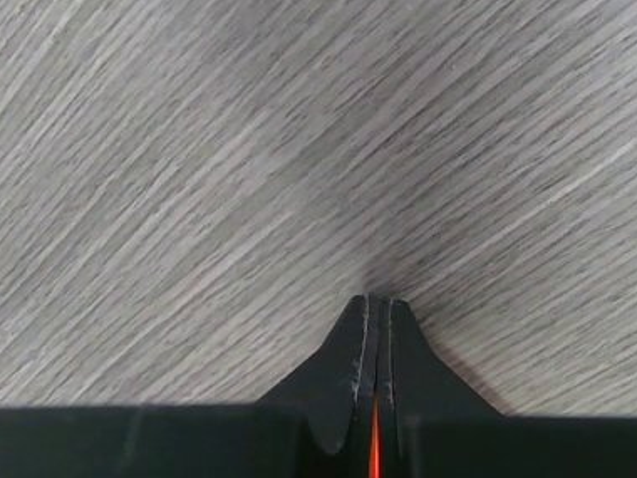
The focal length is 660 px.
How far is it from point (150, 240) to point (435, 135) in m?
0.076

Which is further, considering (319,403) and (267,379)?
(267,379)

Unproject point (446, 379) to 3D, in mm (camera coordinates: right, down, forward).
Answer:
(19, 20, 93)

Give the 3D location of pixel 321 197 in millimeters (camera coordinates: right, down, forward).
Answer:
(1, -9, 149)

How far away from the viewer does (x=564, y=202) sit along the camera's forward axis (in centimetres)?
13.1

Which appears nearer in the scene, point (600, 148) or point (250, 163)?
point (600, 148)

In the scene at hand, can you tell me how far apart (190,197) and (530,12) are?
8.7 centimetres

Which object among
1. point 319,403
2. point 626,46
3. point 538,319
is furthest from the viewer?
point 538,319

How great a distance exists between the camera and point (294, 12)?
0.137 metres

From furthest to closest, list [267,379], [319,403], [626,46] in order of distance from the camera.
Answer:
[267,379] > [626,46] > [319,403]

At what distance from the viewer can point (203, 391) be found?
0.177m

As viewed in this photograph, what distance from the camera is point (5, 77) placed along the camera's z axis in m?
0.166

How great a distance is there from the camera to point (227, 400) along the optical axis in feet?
0.576

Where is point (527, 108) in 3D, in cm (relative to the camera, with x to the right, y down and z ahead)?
(4.2, -2.6, 12.8)

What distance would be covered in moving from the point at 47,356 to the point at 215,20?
0.107 meters

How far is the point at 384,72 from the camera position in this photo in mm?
135

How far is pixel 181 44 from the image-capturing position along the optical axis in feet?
0.485

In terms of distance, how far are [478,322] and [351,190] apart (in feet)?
0.136

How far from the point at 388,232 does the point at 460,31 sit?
0.045 metres

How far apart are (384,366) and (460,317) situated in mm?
50

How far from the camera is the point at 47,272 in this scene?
0.595 feet

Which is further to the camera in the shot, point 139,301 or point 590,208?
point 139,301

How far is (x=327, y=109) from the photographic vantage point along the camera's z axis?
14.1 cm
